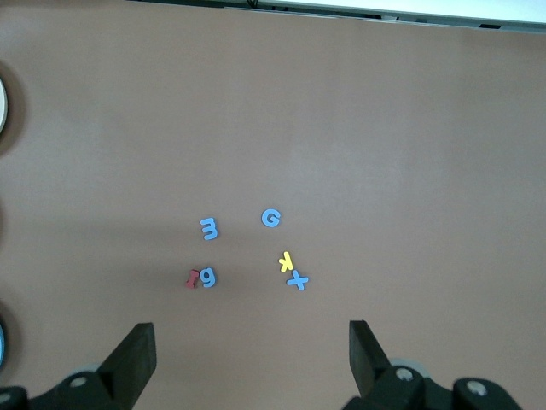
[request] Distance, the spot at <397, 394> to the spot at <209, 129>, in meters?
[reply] 0.548 m
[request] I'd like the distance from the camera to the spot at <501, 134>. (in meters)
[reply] 0.583 m
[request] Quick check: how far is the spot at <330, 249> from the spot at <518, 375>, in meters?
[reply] 0.410 m
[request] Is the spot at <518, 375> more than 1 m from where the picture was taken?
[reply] nope
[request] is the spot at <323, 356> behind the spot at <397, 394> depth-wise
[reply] yep
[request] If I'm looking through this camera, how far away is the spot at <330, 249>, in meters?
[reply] 0.588 m
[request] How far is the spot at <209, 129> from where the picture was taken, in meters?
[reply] 0.585 m
